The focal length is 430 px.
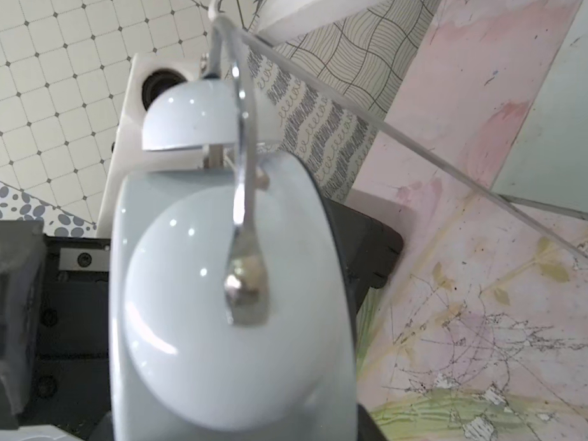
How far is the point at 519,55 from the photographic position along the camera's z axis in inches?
20.80

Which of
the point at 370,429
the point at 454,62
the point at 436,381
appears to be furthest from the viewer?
the point at 454,62

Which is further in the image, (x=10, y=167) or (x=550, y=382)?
(x=10, y=167)

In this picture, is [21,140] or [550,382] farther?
[21,140]

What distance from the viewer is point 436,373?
0.464 m

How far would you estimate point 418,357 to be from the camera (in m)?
0.488

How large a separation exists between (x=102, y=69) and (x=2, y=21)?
14.0cm

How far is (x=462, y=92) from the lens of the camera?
1.918 feet

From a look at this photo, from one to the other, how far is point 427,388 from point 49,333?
39.6 centimetres

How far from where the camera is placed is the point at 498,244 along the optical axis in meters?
0.462

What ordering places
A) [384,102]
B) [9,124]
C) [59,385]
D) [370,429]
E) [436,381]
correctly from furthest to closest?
[384,102], [9,124], [436,381], [59,385], [370,429]

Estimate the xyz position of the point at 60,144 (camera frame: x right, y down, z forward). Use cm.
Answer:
(-34.2, -10.3, 57.2)

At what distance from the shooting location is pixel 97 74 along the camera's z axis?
56.9 centimetres

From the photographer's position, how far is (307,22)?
0.158 meters

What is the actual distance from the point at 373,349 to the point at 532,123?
339 mm

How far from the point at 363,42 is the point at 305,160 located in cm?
20.6

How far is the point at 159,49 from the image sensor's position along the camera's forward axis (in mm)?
597

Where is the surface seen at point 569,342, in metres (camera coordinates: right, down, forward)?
(0.210, 0.086, 0.380)

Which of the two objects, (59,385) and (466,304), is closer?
(59,385)

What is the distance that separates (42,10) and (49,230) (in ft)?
0.957

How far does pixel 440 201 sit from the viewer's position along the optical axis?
54.5 centimetres

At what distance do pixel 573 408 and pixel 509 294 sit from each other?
0.098m

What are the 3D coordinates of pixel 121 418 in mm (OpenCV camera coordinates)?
(-31, 32, 74)
